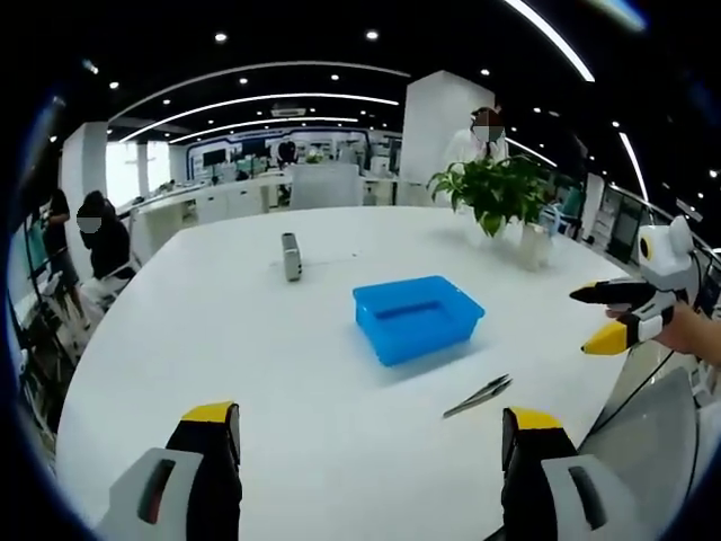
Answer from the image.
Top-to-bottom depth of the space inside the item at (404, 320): 1.9 inches
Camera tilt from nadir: 63 degrees
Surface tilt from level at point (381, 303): 80 degrees
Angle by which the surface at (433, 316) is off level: 1 degree
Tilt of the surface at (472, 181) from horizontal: 78 degrees
